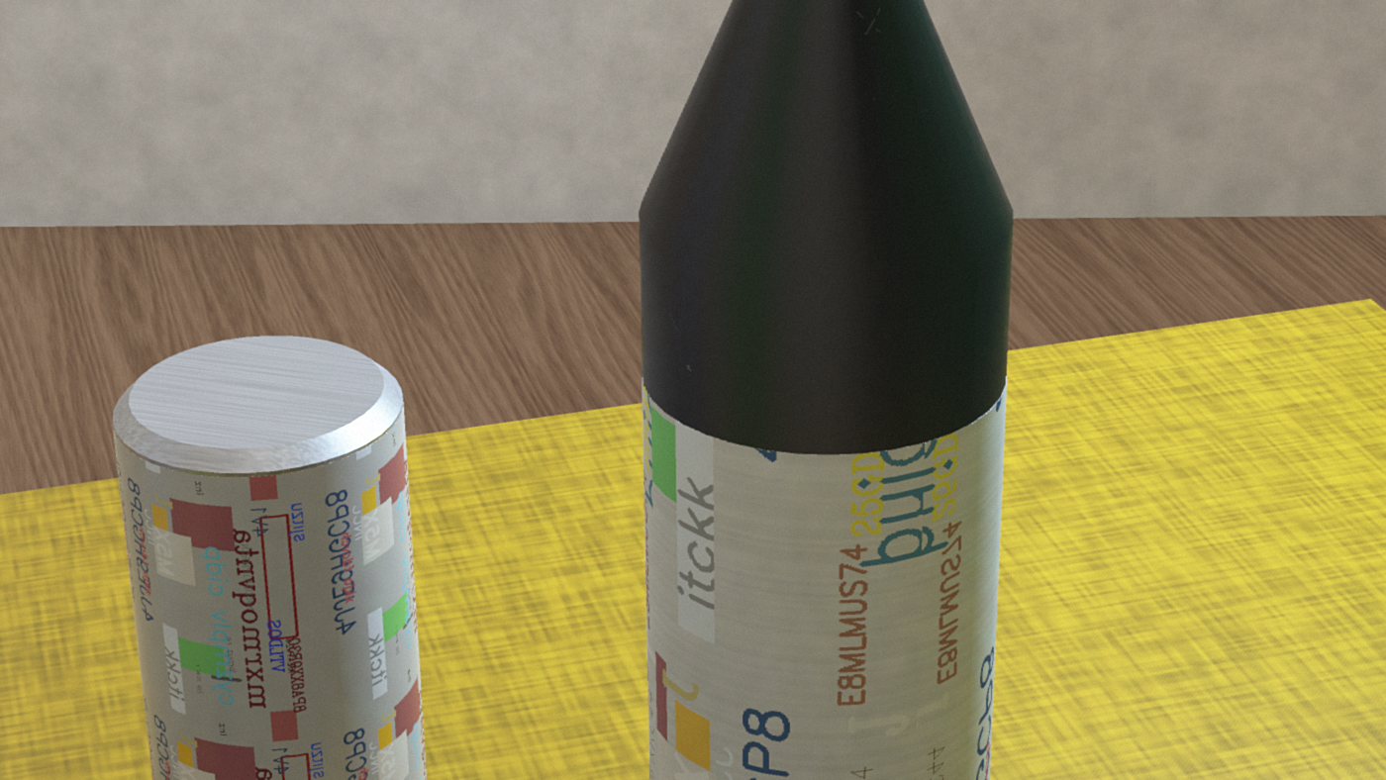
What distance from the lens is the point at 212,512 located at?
634mm

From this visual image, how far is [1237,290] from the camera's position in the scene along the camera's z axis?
2874 millimetres

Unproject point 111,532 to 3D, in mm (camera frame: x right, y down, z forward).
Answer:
(-172, 42, 848)

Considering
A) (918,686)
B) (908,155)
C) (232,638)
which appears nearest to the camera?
(908,155)

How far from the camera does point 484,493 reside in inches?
34.14

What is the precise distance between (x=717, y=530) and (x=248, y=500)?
0.115 metres

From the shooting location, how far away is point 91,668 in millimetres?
780

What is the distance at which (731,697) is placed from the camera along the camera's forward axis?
597 mm

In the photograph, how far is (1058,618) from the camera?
2.620ft

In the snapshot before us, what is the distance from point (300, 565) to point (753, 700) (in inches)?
4.48

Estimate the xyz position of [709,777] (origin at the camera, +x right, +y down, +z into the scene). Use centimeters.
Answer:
(0.3, 8.2, 61.0)

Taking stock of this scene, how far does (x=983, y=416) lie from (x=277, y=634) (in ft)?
0.571

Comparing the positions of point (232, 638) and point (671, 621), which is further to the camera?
point (232, 638)

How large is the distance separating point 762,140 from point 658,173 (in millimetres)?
33

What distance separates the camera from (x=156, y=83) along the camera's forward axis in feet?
9.774

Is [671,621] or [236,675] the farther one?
[236,675]

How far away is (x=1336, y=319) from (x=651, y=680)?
0.425 metres

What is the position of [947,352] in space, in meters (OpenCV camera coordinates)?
(0.050, -0.007, 0.564)

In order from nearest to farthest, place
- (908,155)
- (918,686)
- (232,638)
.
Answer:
(908,155) → (918,686) → (232,638)

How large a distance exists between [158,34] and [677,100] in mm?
538

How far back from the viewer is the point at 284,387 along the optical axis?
2.158ft

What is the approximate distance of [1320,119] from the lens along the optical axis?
2993 millimetres

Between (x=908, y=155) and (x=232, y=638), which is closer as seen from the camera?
(x=908, y=155)
